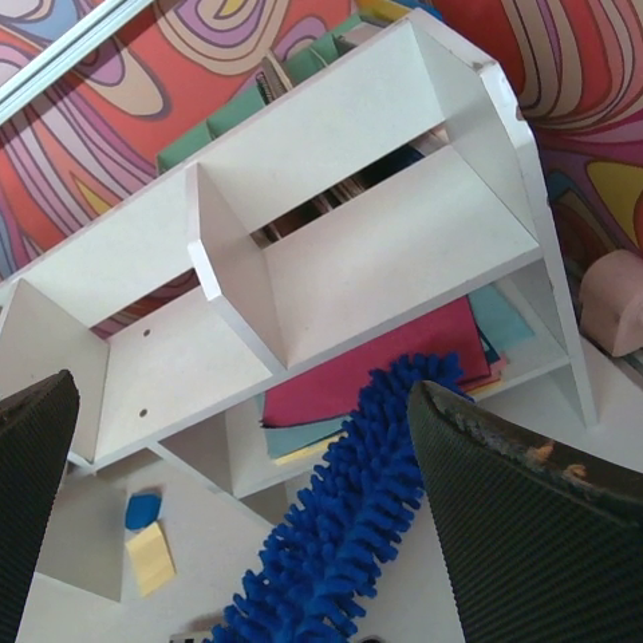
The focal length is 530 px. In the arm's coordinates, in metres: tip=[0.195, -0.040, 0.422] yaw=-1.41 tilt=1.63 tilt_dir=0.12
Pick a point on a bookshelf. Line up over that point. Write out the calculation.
Bookshelf: at (458, 224)
Where the gripper would land: (432, 575)
Error right in the image ~ 0.076 m
Error up in the image ~ 0.225 m
Image right, in the arm's axes = (cos(yaw), sin(yaw)) = (cos(-1.41), sin(-1.41)) = (0.160, -0.987)
Image up, in the arm's axes = (-sin(yaw), cos(yaw)) = (0.987, 0.160)
Move = error right * image right + error up * image up = 0.076 * (0.160, -0.987) + 0.225 * (0.987, 0.160) = (0.234, -0.039) m
Target = tip + move = (0.195, -0.040) + (0.234, -0.039) = (0.429, -0.079) m
Length of the move = sqrt(0.234**2 + (-0.039)**2) = 0.237 m
Lined up to begin with (within 0.02 m)? 0.237 >= 0.02, so no
